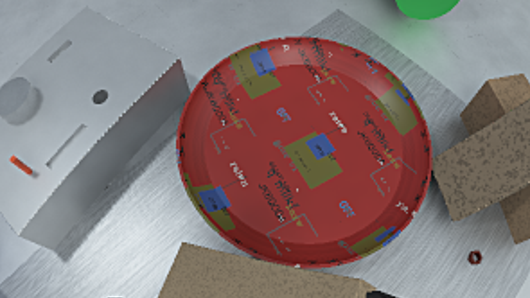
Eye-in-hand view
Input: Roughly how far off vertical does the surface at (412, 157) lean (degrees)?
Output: 53
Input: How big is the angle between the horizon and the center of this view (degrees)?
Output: 64
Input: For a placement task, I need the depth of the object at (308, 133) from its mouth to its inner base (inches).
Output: 0.6
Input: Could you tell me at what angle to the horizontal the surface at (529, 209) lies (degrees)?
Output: 90
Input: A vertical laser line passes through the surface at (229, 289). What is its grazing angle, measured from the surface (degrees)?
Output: 45
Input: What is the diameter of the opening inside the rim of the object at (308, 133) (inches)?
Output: 7.1
